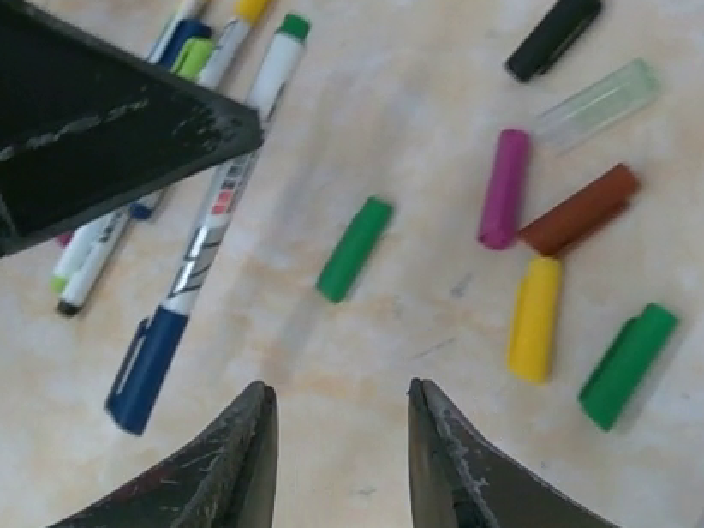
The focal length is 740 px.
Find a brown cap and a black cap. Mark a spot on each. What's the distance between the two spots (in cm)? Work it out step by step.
Brown cap: pixel (588, 211), depth ≈ 24.4 cm
Black cap: pixel (578, 7), depth ≈ 25.9 cm
Offset in the image plane ≈ 7.3 cm
Depth offset = 25.9 - 24.4 = 1.5 cm
Total distance = √(offset in the image plane² + depth offset²) = √(7.3² + 1.5²) = 7.5 cm
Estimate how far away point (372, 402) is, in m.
0.27
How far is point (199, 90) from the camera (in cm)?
21.5
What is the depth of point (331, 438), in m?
0.28
